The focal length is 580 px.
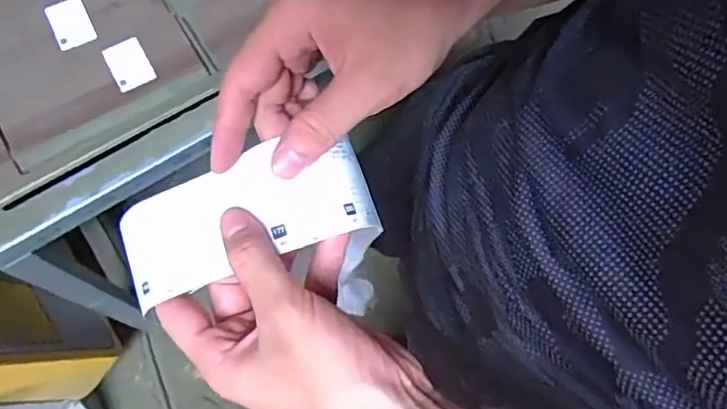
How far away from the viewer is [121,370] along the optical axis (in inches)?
56.37

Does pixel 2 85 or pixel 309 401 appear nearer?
pixel 309 401

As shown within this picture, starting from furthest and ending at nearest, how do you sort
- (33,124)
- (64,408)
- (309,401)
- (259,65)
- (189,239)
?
(64,408)
(33,124)
(189,239)
(259,65)
(309,401)

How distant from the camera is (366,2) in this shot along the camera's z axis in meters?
0.273

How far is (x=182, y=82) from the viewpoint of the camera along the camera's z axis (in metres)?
0.653

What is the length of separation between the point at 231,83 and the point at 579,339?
0.735 feet

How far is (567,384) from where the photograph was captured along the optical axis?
0.348m

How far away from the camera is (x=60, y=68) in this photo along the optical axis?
0.652 m

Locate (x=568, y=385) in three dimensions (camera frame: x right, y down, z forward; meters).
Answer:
(0.121, 0.107, 0.347)

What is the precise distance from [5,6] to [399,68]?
1.988 feet

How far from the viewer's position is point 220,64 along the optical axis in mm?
668

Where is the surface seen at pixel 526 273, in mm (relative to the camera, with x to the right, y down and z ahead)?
(90, 38, 326)

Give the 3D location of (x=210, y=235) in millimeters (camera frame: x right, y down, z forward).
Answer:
(-82, 17, 309)

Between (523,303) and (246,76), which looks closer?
(246,76)

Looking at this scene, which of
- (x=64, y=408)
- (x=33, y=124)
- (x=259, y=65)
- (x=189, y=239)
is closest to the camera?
(x=259, y=65)

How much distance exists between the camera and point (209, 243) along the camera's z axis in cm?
30.8

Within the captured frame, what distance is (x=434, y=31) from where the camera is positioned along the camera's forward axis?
0.936 feet

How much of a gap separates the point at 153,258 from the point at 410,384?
155 millimetres

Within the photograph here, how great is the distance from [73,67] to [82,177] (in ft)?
0.409

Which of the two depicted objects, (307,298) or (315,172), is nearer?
(307,298)

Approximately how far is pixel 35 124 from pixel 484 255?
51.8cm

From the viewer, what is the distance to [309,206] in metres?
0.312

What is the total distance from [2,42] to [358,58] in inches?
22.36
